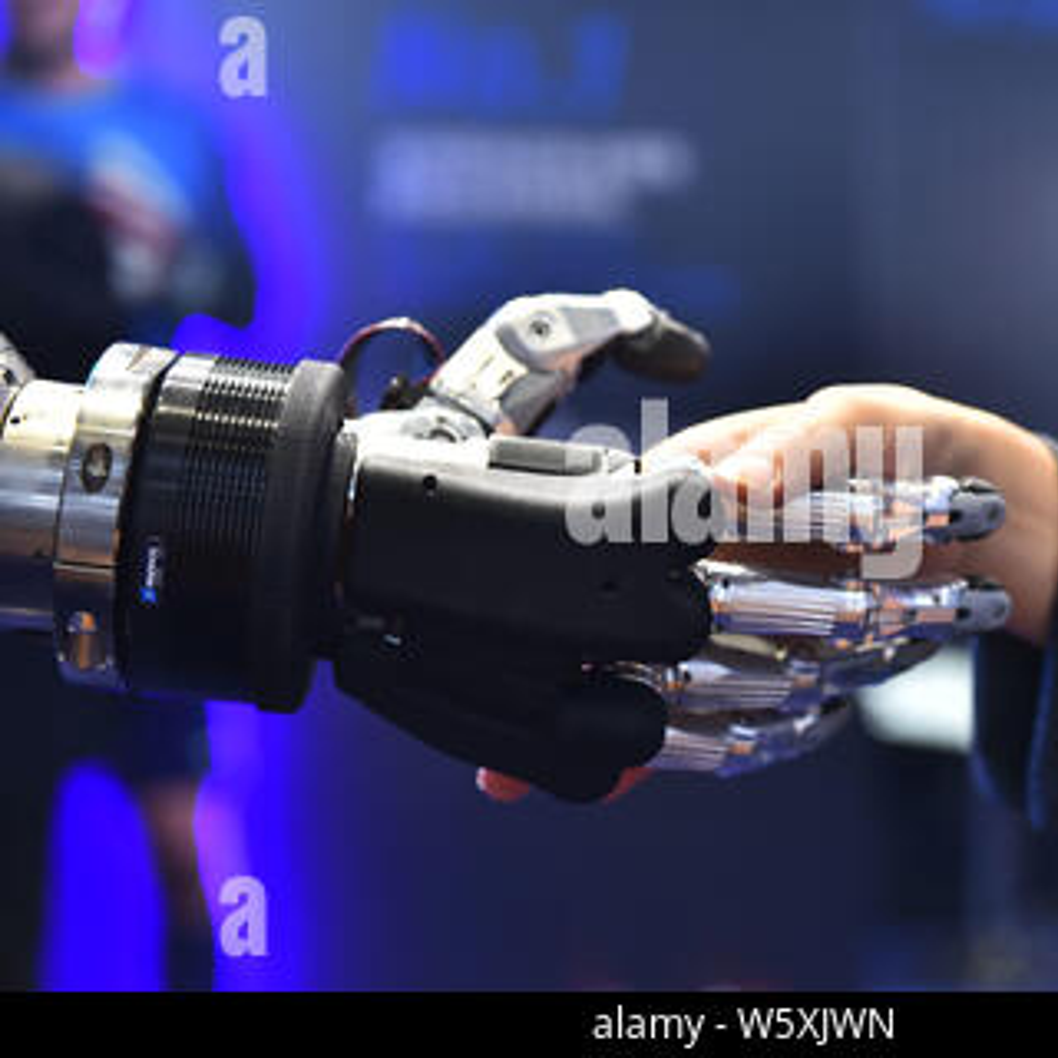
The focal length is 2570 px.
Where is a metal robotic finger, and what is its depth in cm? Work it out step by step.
Position in the image: (775, 672)
Edges: (633, 676), (934, 652)
Apparent size = sqrt((934 - 633)^2 + (676 - 652)^2) = 302 px
Real size ≈ 8.2 cm
Depth = focal length * real size / apparent size = 2570 * 8.2 / 302 = 69.8 cm
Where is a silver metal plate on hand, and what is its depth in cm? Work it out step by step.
Position in the image: (97, 514)
Edges: (74, 682), (123, 345)
Apparent size = sqrt((123 - 74)^2 + (682 - 345)^2) = 341 px
Real size ≈ 8.6 cm
Depth = focal length * real size / apparent size = 2570 * 8.6 / 341 = 64.8 cm
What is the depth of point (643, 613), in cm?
64.0
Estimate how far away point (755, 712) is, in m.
0.723
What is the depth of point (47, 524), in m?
0.646
